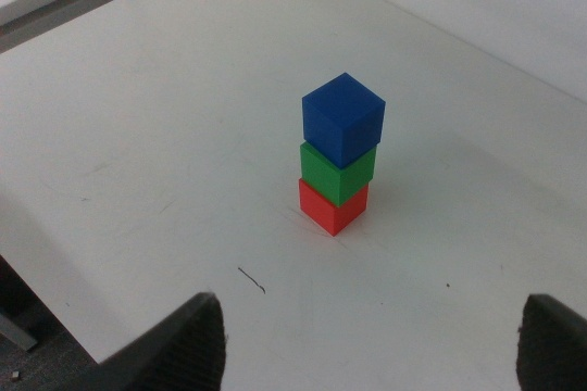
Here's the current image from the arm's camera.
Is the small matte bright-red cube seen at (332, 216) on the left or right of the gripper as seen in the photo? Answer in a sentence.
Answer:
With respect to the fingers, the small matte bright-red cube seen at (332, 216) is located on the left.
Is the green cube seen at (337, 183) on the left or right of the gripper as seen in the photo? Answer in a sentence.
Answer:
With respect to the fingers, the green cube seen at (337, 183) is located on the left.
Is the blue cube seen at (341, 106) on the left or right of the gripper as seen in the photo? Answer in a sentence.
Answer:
With respect to the fingers, the blue cube seen at (341, 106) is located on the left.
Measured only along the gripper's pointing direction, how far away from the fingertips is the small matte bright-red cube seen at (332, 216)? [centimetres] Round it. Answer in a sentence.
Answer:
Depth-wise, along the approach, the small matte bright-red cube seen at (332, 216) lies in front of the fingers by 34 cm.
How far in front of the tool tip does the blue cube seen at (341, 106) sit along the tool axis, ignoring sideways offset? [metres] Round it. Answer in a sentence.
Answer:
To be level with the blue cube seen at (341, 106), the gripper must still advance 0.29 m.
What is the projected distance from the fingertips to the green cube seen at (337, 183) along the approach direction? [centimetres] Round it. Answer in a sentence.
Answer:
Along the tool axis, the green cube seen at (337, 183) sits beyond the tool tip by 31 cm.
